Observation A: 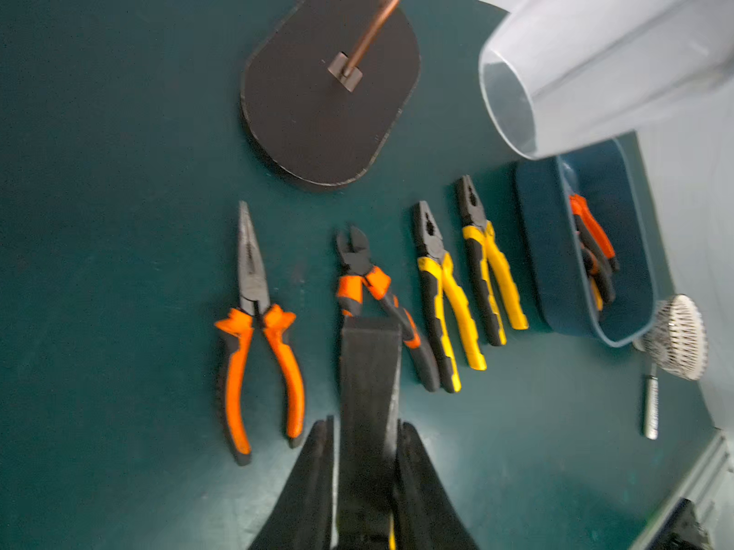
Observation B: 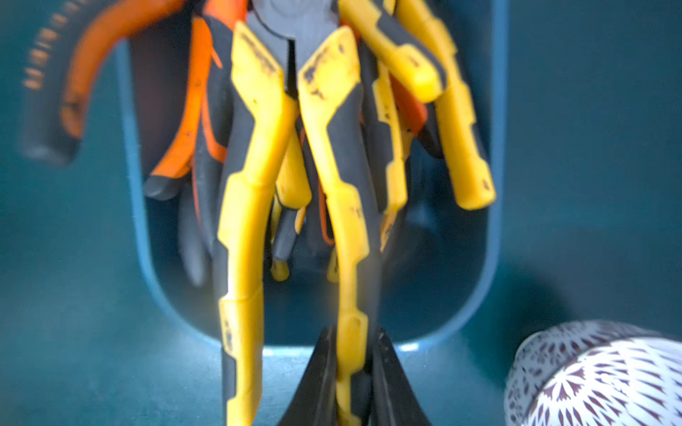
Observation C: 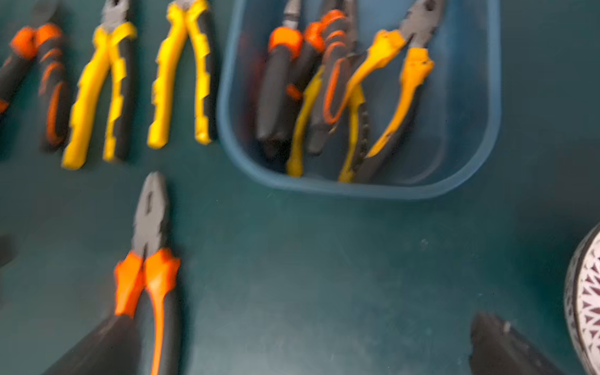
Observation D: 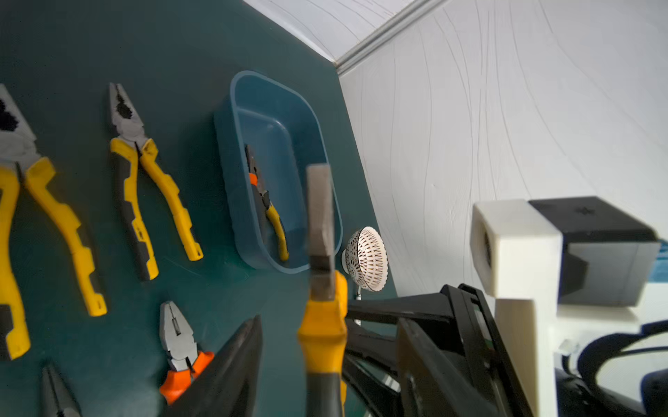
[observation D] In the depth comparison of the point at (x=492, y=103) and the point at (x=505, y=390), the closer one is the point at (x=505, y=390).
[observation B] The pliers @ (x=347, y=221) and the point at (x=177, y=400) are 23.0 centimetres apart.
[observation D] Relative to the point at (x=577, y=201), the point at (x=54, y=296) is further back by 7.2 centimetres.
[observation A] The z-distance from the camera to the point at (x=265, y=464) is 22.4 centimetres.
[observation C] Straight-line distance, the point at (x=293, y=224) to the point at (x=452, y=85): 15.5 centimetres.
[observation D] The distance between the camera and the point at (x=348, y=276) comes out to 46.4 centimetres.
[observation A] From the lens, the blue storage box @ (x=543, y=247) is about 36.6 centimetres away.
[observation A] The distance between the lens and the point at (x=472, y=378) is 32.7 centimetres.
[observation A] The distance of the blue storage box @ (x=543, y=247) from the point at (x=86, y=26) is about 44.6 centimetres.
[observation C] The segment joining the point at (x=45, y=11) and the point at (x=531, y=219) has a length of 46.5 centimetres.
